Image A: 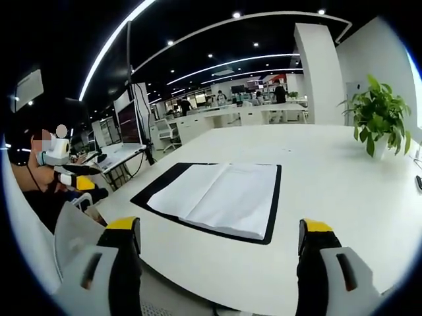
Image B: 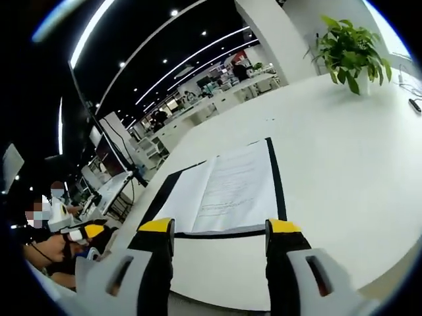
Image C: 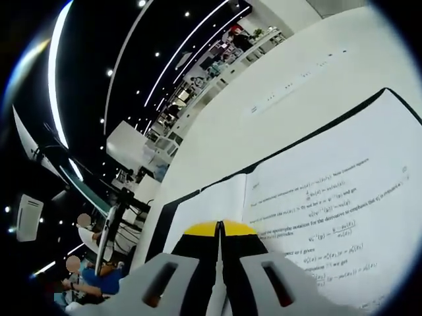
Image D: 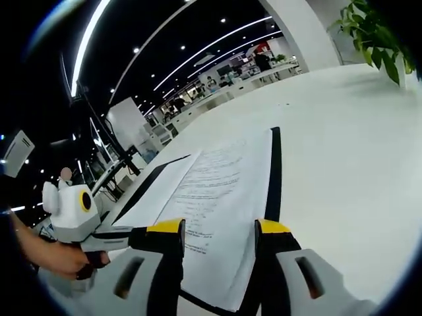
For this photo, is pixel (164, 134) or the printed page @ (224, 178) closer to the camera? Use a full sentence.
When pixel (164, 134) and the printed page @ (224, 178) are compared by distance to the camera, the closer is the printed page @ (224, 178).

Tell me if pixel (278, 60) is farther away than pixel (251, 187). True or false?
true

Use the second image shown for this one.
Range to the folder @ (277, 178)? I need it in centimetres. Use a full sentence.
The distance between the camera and the folder @ (277, 178) comes out to 28.8 cm.

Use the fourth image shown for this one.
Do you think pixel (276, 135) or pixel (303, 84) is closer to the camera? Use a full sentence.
Weighing pixel (276, 135) against pixel (303, 84) for camera distance, the nearer is pixel (276, 135).

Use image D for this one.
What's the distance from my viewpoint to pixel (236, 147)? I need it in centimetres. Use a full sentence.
Relative to the camera, pixel (236, 147) sits at a depth of 28.1 cm.

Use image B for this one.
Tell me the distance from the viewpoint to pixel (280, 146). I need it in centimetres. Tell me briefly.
The depth of pixel (280, 146) is 37.3 cm.

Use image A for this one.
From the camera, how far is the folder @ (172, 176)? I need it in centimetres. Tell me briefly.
The folder @ (172, 176) is at a depth of 56.3 cm.

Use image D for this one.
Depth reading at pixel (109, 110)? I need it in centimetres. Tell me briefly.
Pixel (109, 110) has a depth from the camera of 332.6 cm.

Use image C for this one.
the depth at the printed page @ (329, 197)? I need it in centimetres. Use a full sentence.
Measured from the camera, the printed page @ (329, 197) is 6.4 cm away.

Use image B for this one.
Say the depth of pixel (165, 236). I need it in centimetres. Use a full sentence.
By my estimate, pixel (165, 236) is 8.0 cm from the camera.

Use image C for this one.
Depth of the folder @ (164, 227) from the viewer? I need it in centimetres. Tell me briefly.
The folder @ (164, 227) appears at a camera distance of 26.8 cm.

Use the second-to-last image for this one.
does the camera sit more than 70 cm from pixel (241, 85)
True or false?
false

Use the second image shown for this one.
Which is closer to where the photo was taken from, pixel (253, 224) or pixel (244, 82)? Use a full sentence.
Between pixel (253, 224) and pixel (244, 82), the one closer to the camera is pixel (253, 224).

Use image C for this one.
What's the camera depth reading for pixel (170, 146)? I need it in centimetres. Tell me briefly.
In camera coordinates, pixel (170, 146) has a depth of 306.9 cm.

